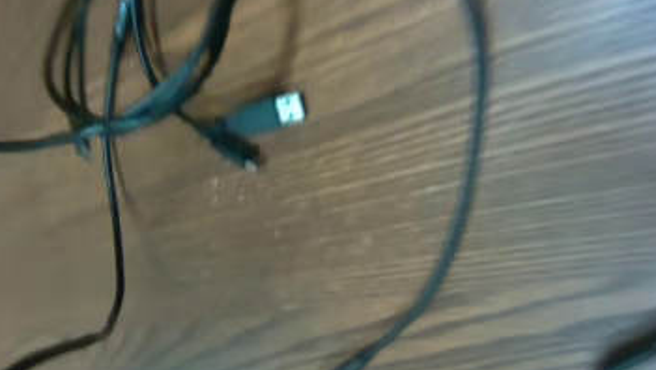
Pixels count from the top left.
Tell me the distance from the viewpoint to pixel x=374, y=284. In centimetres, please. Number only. 28.8
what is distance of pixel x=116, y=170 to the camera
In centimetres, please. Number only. 38.3
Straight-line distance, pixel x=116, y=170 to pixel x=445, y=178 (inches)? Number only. 8.8
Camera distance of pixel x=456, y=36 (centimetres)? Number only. 24.0
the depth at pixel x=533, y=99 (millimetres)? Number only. 229
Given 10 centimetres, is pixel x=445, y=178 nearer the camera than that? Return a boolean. false
